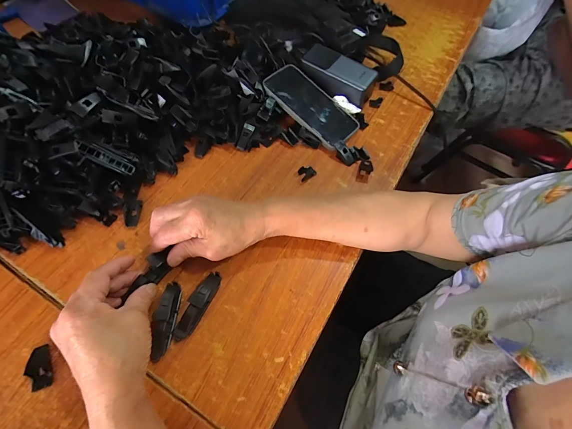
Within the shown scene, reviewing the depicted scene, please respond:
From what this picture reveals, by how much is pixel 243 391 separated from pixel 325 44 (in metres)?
0.554

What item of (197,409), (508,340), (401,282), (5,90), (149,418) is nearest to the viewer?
(508,340)

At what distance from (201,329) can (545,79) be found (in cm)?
100.8

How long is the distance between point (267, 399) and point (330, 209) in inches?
8.50

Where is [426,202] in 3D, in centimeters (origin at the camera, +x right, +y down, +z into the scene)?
(16.8, -1.5, 35.4)

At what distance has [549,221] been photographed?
222mm

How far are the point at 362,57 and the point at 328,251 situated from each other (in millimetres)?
410

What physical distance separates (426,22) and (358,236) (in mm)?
645

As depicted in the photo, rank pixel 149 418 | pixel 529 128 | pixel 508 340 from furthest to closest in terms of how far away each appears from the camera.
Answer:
pixel 529 128 > pixel 149 418 > pixel 508 340

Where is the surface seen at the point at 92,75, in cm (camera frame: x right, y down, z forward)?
(-25.2, -18.2, 38.5)

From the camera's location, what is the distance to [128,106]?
0.399 m

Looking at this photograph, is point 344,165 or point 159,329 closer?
point 159,329

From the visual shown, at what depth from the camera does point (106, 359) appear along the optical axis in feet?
0.816

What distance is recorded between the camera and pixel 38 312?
33.0cm

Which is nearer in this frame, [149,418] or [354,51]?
[149,418]

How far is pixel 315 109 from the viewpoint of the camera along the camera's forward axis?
1.624 feet

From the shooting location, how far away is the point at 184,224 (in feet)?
1.018

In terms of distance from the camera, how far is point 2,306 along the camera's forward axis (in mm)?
333

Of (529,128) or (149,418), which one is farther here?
(529,128)

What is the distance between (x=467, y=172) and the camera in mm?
1045

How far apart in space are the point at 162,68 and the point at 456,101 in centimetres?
70.3

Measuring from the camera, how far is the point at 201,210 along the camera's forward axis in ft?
1.019

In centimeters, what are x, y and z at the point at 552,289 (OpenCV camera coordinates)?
(17.6, 5.0, 19.5)
